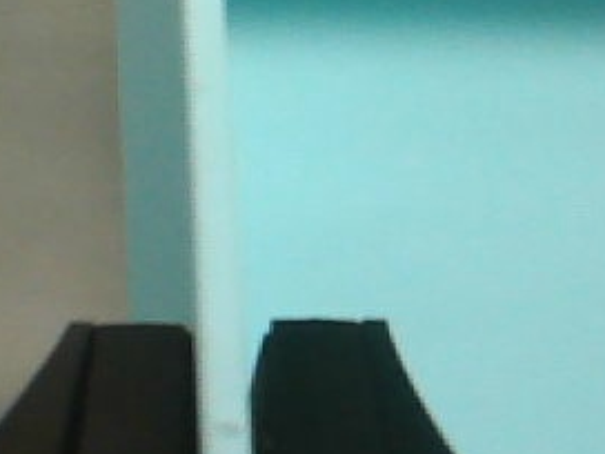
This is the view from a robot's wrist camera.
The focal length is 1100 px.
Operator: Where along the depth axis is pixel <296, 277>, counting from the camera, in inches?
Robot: 9.1 inches
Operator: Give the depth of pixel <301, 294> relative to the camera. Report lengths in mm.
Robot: 231 millimetres
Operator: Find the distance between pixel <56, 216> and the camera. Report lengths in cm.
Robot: 165.6 centimetres
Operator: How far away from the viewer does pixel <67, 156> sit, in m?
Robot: 1.745 metres
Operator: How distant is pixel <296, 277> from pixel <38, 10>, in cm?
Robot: 187.8 centimetres
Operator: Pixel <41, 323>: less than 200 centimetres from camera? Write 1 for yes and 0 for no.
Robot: 1
